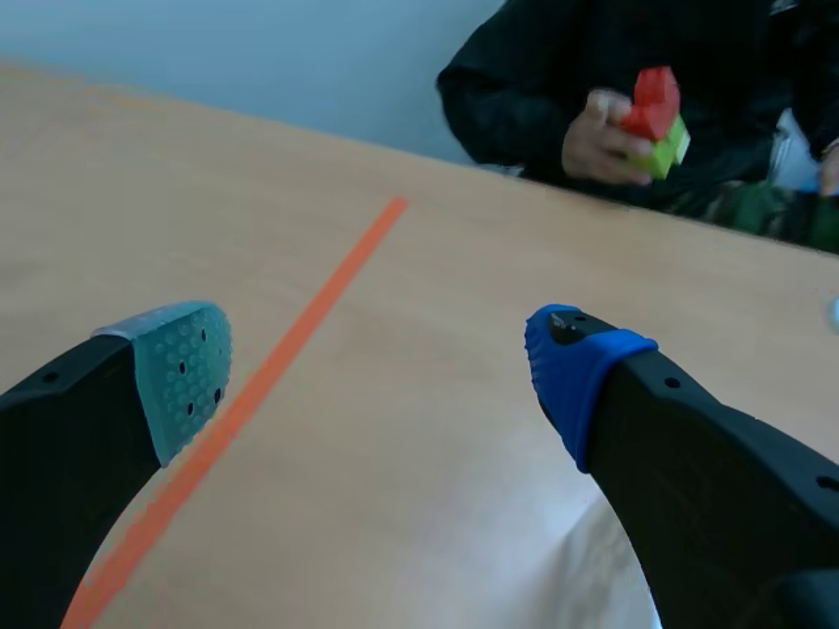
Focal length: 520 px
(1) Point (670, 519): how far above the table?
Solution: 257 mm.
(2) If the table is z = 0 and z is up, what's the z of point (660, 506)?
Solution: 256 mm.
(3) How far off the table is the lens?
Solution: 339 mm.
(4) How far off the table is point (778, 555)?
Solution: 274 mm.
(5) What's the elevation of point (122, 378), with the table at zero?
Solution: 255 mm.
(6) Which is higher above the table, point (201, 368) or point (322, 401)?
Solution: Point (201, 368).
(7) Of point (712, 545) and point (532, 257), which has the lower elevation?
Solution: Point (532, 257).
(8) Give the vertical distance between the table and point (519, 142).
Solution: 28 mm.
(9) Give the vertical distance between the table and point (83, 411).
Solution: 259 mm.
